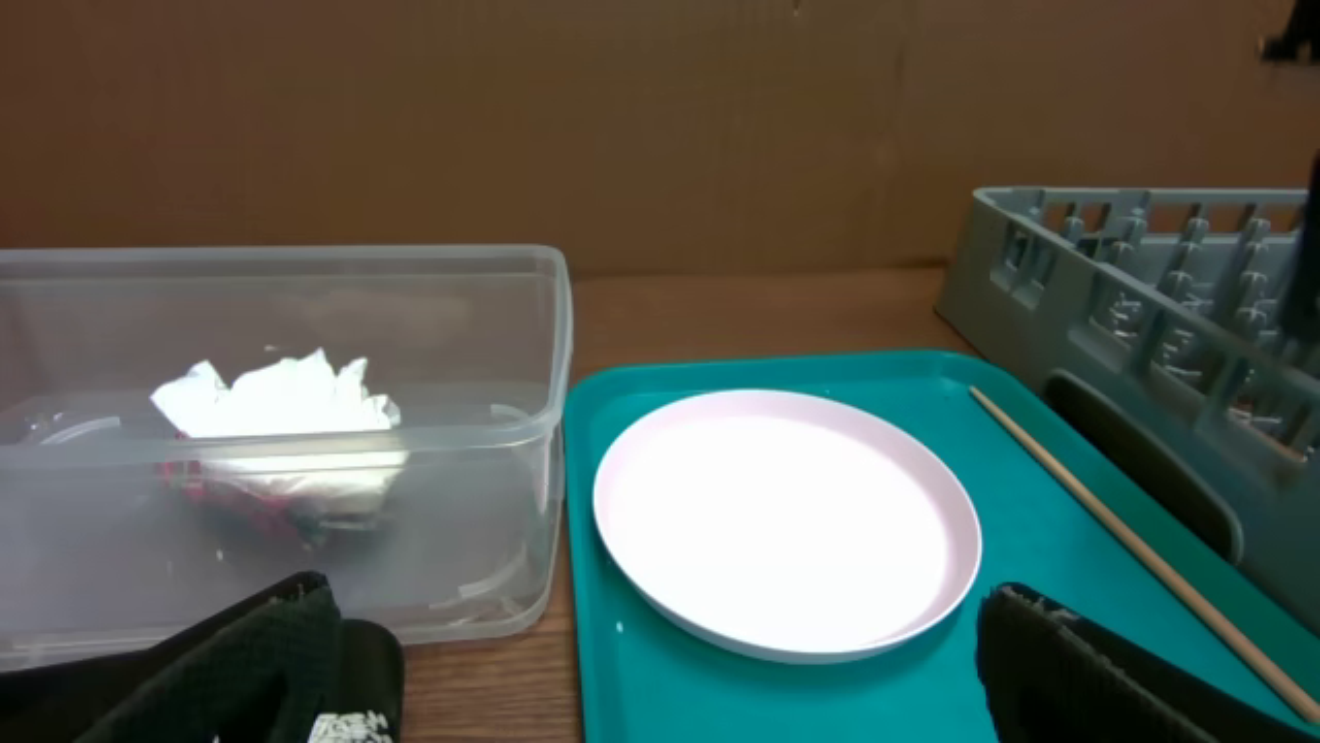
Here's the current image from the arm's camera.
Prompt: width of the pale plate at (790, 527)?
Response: The estimated width of the pale plate at (790, 527) is 18.2 cm.

